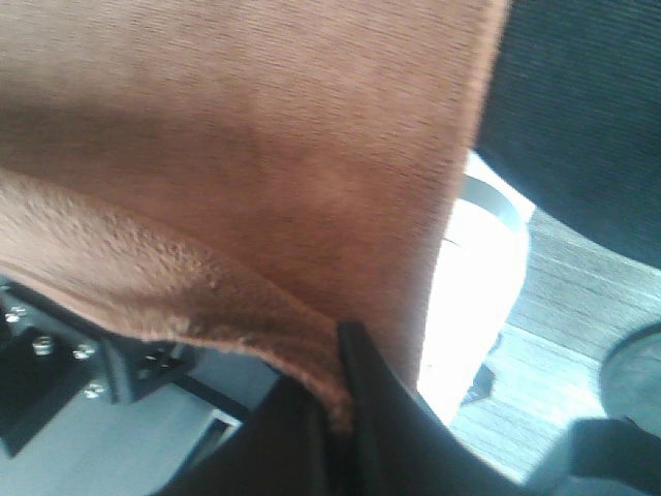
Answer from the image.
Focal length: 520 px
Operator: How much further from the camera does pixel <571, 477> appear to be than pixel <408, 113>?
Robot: Roughly 5.1 cm.
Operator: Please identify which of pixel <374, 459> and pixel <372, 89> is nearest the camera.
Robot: Pixel <374, 459>.
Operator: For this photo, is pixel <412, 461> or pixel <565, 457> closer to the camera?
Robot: Pixel <412, 461>.
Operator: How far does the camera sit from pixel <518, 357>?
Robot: Roughly 108.6 cm.
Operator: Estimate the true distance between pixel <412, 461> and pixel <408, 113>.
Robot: Roughly 10.4 cm.
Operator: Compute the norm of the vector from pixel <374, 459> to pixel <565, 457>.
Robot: Roughly 16.3 cm.
